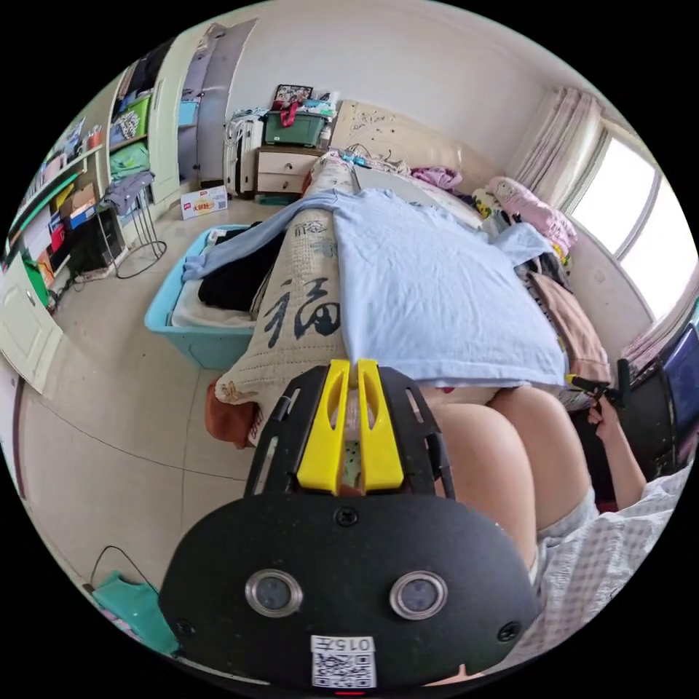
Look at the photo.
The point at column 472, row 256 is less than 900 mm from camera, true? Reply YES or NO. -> YES
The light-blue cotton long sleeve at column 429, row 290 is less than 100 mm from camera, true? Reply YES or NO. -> NO
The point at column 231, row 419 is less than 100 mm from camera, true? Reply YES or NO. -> NO
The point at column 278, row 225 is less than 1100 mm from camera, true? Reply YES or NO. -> YES
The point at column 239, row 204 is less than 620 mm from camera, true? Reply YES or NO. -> NO
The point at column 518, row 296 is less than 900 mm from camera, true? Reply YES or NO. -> YES
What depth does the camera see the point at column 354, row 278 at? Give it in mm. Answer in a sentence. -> The z-distance from the camera to the point at column 354, row 278 is 242 mm.
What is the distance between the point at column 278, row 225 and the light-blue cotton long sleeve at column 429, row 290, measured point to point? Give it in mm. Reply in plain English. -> Straight-line distance, the point at column 278, row 225 to the light-blue cotton long sleeve at column 429, row 290: 451 mm.
